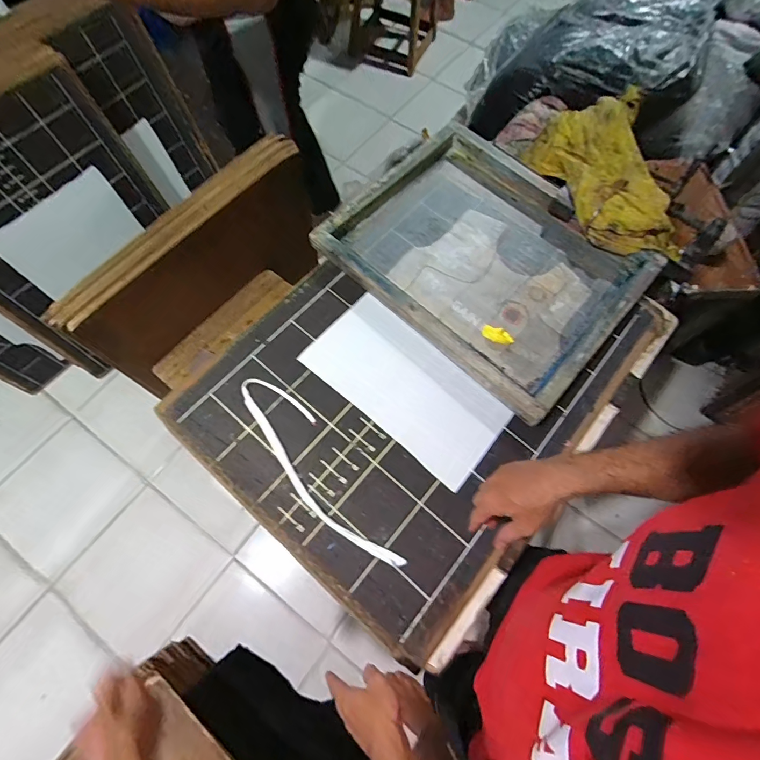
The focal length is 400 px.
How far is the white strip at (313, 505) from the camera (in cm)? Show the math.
Opposite edges: (260, 379), (375, 558)
Physical span ~ 35.4 cm
Span in pixels = sqrt((375 - 260)**2 + (558 - 379)**2) = 213 px
Distance = focal length * physical span / span in pixels = 400 * 35.4 / 213 = 66.5 cm
